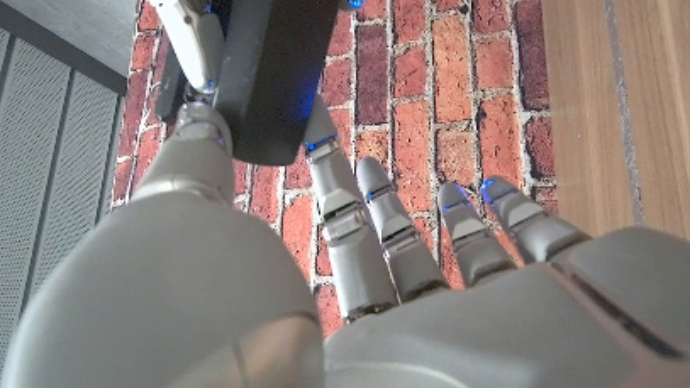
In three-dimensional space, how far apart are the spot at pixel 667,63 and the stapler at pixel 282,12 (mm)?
245 mm.
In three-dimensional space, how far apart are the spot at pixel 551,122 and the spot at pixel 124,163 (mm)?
814 mm.
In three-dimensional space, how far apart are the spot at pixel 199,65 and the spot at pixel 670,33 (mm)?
272 mm.
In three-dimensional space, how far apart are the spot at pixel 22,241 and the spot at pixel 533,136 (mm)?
1496 mm.
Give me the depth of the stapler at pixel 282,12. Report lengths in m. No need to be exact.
0.13 m.
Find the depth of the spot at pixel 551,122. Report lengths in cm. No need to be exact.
56 cm.
